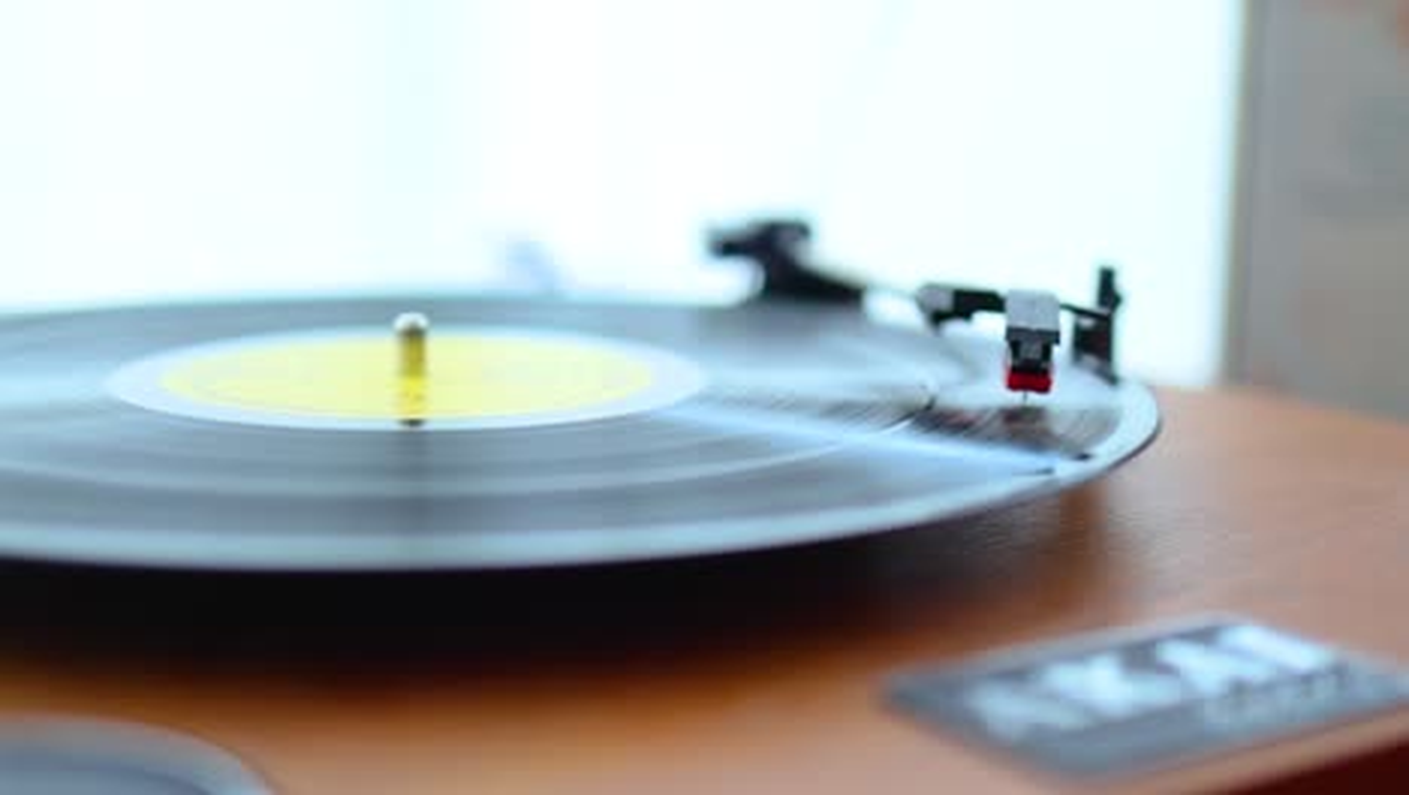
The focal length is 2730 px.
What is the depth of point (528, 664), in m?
0.370
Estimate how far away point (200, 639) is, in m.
0.378
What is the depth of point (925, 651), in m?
0.376
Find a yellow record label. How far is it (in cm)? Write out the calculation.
Pixel: (410, 395)
Edge pixels: (115, 383), (699, 377)
Size in pixels = √((699 − 115)² + (383 − 377)²) = 584 px
Actual size ≈ 10.3 cm
Depth = focal length × actual size ÷ size in pixels = 2730 × 10.3 ÷ 584 = 48.1 cm
